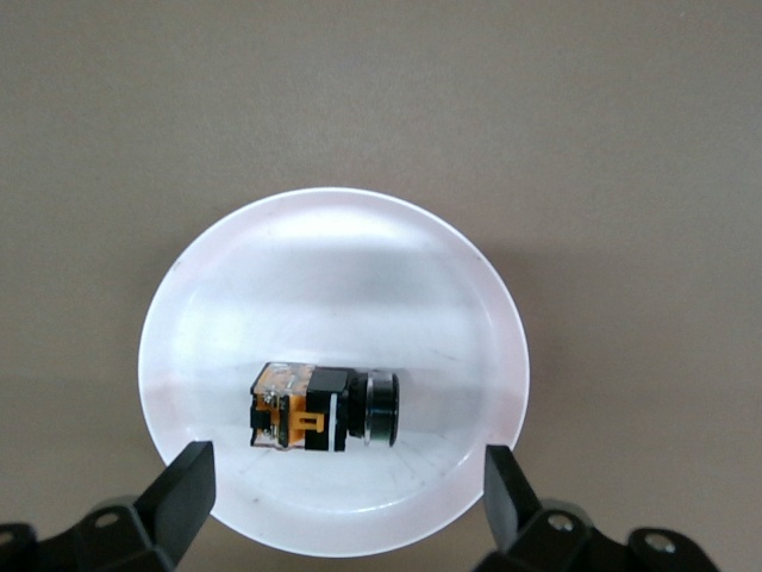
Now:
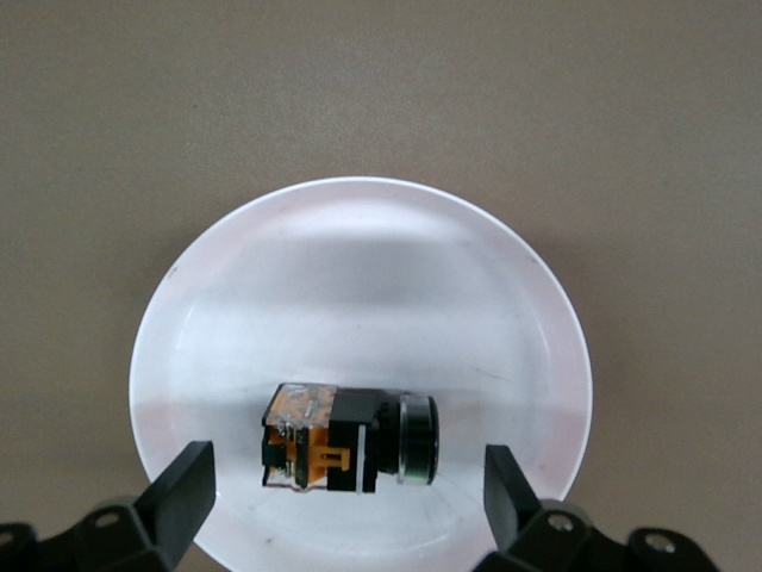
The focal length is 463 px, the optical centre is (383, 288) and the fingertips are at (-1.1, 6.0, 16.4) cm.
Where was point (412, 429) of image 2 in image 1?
[376, 399]
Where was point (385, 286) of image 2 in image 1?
[357, 281]
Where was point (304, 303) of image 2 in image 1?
[288, 294]
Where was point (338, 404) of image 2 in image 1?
[315, 378]
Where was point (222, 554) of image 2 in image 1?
[216, 510]
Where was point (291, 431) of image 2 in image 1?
[274, 399]
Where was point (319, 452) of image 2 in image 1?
[298, 417]
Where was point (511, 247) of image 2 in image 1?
[463, 249]
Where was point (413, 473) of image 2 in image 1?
[377, 436]
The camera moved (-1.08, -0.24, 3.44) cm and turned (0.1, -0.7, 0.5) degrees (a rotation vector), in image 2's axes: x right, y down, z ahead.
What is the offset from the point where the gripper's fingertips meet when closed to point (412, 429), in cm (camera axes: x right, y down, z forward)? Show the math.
In image 1: (376, 399)
Lens distortion: small
With the camera's turn undone = (376, 399) rotated by (-0.1, 0.7, -0.5) degrees = (383, 400)
Disparity in x = 383 − 412 = -29 px
Pixels from centre = 383 − 383 = 0 px
Depth = (focal length × move right − pixels from centre × move ahead) / disparity = (463 × (-1.08) − 0 × 3.44) / (-29) = (-500.04 − 0) / (-29) = -500.04 / (-29) = 17.2 cm
Right of the camera = (x − centre x) × depth / focal length = (412 − 383) × 17.2 / 463 = 1.1 cm
Down from the camera = (y − centre y) × depth / focal length = (429 − 288) × 17.2 / 463 = 5.2 cm
From the fingertips = (right, down, depth) − fingertips = (1.1, 5.2, 17.2) − (-1.1, 6.0, 16.4) = (2.2, -0.8, 0.8) cm
Is that point where the fingertips would close? maybe
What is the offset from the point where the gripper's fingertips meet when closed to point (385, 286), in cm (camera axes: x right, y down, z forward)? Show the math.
In image 1: (357, 281)
Lens distortion: small
With the camera's turn undone = (357, 281) rotated by (-0.1, 0.7, -0.5) degrees = (363, 282)
Disparity in x = 363 − 385 = -22 px
Pixels from centre = 363 − 383 = -20 px
Depth = (focal length × move right − pixels from centre × move ahead) / disparity = (463 × (-1.08) − (-20) × 3.44) / (-22) = (-500.04 − (-68.8)) / (-22) = -431.24 / (-22) = 19.6 cm
Right of the camera = (x − centre x) × depth / focal length = (385 − 383) × 19.6 / 463 = 0.1 cm
Down from the camera = (y − centre y) × depth / focal length = (286 − 288) × 19.6 / 463 = -0.1 cm
From the fingertips = (right, down, depth) − fingertips = (0.1, -0.1, 19.6) − (-1.1, 6.0, 16.4) = (1.2, -6.1, 3.2) cm
Is that point where the fingertips would close? no
